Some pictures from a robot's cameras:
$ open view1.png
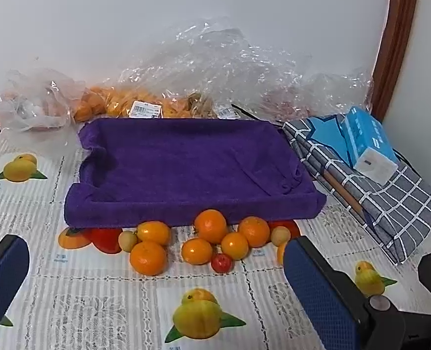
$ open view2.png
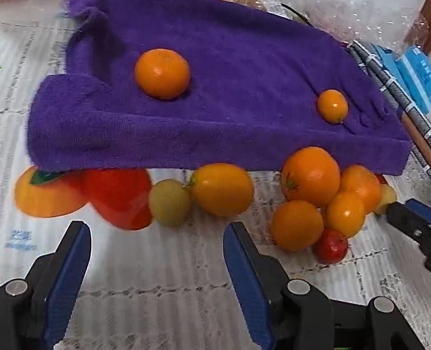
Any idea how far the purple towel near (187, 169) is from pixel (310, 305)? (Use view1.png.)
40.0cm
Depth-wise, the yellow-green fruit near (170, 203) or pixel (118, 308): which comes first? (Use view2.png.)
pixel (118, 308)
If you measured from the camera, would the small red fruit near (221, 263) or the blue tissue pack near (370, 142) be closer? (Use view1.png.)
the small red fruit
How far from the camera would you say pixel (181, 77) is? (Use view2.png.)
21.4cm
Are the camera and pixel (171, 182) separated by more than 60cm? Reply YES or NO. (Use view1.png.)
NO
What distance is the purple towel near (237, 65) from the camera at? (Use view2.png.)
29.5cm
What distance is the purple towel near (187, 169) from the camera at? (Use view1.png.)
48.6cm
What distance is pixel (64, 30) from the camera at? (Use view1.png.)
51.7cm
